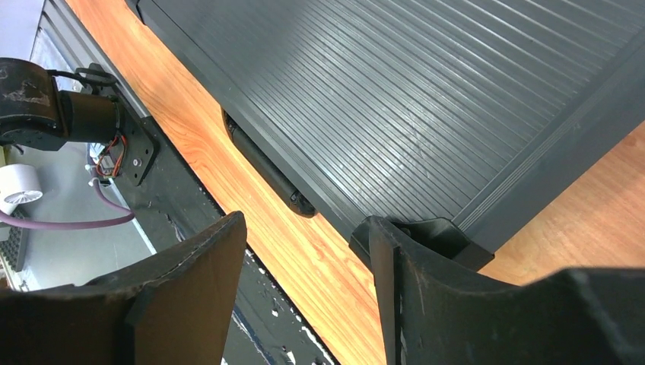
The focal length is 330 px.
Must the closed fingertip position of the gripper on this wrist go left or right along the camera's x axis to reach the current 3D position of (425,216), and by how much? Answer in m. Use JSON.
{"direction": "right", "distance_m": 0.051}

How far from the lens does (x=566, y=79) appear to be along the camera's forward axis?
11.6 centimetres

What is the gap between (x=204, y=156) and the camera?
0.364 m

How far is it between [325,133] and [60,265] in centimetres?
62.6

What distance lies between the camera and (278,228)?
1.027 feet

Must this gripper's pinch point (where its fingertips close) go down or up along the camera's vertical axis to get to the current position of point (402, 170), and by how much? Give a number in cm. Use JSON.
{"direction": "up", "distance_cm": 2.2}

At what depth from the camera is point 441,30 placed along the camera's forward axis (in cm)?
13.7

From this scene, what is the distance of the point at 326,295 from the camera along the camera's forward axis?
287mm

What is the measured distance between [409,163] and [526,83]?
53 mm

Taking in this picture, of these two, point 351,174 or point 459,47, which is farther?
point 351,174

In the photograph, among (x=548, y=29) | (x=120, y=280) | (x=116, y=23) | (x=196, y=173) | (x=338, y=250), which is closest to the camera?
(x=120, y=280)

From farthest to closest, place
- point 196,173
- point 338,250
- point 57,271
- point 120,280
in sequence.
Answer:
1. point 57,271
2. point 196,173
3. point 338,250
4. point 120,280

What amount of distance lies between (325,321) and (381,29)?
241mm

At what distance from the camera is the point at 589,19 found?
113 millimetres

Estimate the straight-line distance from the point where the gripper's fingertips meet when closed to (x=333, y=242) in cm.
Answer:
13.8

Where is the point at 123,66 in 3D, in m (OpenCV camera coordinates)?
(-0.267, -0.156, 0.442)

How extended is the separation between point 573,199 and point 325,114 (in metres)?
0.159

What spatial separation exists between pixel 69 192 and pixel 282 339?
0.456 meters

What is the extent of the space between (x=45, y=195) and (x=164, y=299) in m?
0.692

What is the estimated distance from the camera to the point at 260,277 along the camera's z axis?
328mm

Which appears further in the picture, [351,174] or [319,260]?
[319,260]

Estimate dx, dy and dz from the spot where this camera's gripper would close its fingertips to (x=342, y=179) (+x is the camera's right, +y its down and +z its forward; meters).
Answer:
(0.017, -0.018, 0.009)

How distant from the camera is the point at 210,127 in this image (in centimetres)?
35.6

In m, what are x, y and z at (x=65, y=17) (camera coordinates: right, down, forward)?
(-0.411, -0.263, 0.522)

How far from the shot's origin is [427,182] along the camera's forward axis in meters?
0.139

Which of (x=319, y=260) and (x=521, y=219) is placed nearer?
(x=521, y=219)

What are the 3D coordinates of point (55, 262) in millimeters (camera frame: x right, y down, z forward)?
(-469, 146, 573)
